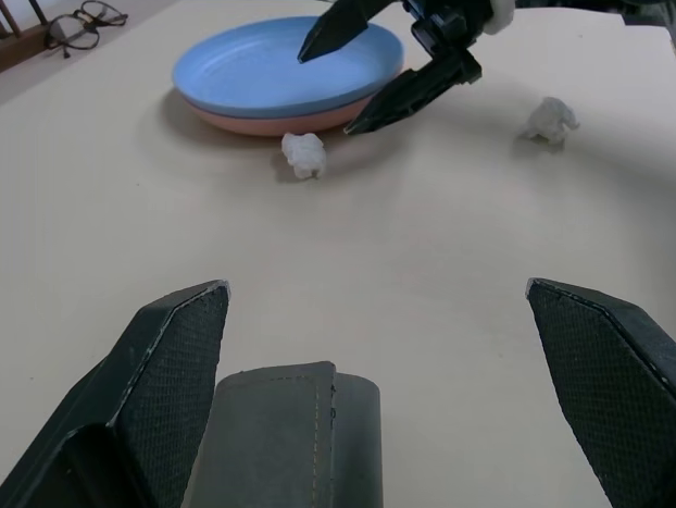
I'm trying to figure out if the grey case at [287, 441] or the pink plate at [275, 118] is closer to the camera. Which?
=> The grey case, by the look of it.
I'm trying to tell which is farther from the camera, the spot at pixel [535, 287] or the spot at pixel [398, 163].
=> I think the spot at pixel [398, 163].
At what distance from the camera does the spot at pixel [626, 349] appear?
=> That's 0.067 m.
